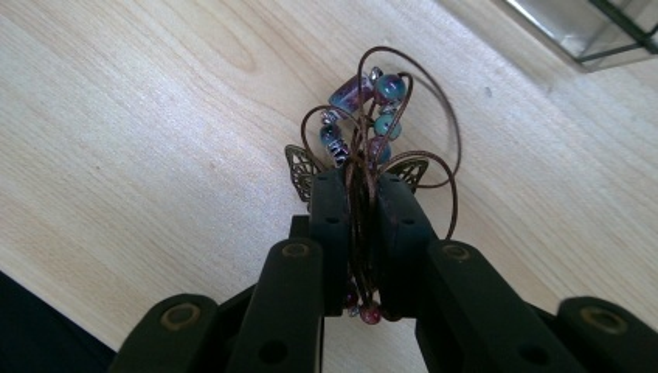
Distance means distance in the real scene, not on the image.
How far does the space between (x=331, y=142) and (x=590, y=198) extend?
0.108 m

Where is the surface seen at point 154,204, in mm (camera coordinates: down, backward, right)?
(7, -136, -71)

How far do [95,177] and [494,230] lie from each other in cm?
16.1

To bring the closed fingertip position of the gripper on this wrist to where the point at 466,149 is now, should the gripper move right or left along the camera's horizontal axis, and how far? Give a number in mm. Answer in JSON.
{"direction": "right", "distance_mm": 44}

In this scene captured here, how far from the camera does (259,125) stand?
0.427 ft

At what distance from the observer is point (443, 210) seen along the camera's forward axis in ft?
0.436

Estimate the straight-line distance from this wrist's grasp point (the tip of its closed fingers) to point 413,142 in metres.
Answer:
0.037

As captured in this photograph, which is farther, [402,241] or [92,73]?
[92,73]

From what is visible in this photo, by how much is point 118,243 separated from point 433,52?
147 mm

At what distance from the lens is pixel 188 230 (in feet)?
0.451

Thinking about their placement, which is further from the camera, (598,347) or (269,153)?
(269,153)

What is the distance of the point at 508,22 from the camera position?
0.121 meters

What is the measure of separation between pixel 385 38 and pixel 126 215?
12.4 cm

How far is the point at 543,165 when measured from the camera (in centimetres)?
12.8

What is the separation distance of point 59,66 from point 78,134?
27mm

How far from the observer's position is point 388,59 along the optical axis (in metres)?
0.125

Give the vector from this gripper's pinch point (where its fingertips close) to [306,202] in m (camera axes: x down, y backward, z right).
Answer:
(0.000, -0.022, -0.017)

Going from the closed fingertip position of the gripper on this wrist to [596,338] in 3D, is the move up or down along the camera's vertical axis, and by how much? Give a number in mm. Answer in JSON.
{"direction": "down", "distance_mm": 17}

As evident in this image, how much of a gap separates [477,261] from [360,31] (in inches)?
3.65

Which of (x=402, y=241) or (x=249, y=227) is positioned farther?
(x=249, y=227)

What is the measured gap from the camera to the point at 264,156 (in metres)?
0.132

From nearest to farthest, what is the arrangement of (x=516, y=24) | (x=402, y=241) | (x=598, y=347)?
(x=598, y=347), (x=402, y=241), (x=516, y=24)

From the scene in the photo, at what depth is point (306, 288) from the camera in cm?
6.1

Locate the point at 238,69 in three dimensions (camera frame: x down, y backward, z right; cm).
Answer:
(-4.4, -12.7, -3.4)

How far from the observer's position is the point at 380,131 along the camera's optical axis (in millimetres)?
90

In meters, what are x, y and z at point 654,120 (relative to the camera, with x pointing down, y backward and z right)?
(-0.024, -0.124, 0.120)

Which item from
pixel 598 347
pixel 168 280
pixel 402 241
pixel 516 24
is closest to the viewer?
pixel 598 347
